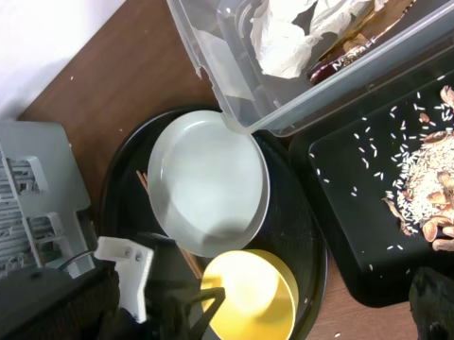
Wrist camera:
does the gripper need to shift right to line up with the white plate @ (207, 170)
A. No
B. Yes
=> A
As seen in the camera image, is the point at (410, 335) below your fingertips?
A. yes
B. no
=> A
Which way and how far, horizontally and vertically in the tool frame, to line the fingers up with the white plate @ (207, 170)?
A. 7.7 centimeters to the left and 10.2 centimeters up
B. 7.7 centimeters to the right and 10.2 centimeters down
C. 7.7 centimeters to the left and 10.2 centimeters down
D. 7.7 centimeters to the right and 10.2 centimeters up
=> C
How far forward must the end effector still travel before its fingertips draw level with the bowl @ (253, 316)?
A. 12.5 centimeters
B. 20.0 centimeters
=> B
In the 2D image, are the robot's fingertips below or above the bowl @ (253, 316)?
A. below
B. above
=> B
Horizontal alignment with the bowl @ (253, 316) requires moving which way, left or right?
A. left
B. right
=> A
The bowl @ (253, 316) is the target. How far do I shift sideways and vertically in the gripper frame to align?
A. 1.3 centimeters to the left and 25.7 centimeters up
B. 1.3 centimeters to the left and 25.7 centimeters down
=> B
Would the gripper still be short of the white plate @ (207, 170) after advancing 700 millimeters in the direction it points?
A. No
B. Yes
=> A
